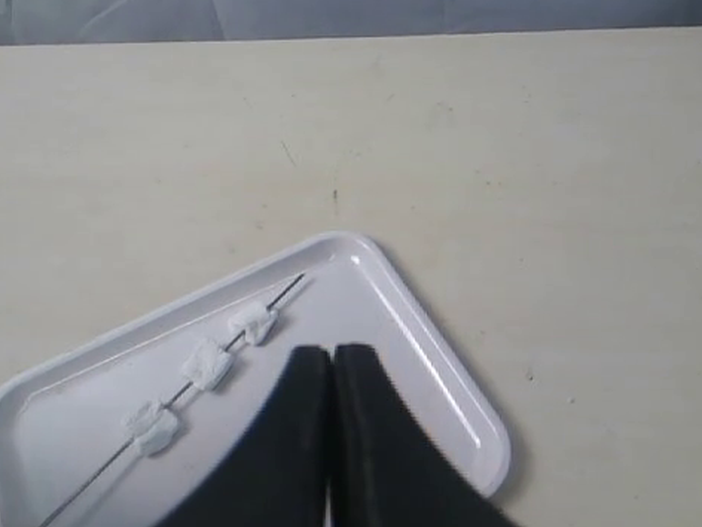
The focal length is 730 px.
nearer the camera, the spot at pixel (588, 405) or the spot at pixel (179, 512): the spot at pixel (179, 512)
nearer the camera, the spot at pixel (478, 26) or the spot at pixel (576, 320): the spot at pixel (576, 320)
nearer the camera, the spot at pixel (49, 423) or the spot at pixel (551, 33): the spot at pixel (49, 423)
camera depth of the spot at pixel (606, 271): 48 cm
the spot at pixel (588, 405) distance from the spot at pixel (551, 33): 34 cm
distance the spot at pixel (179, 512) to the spot at pixel (576, 320): 41 cm
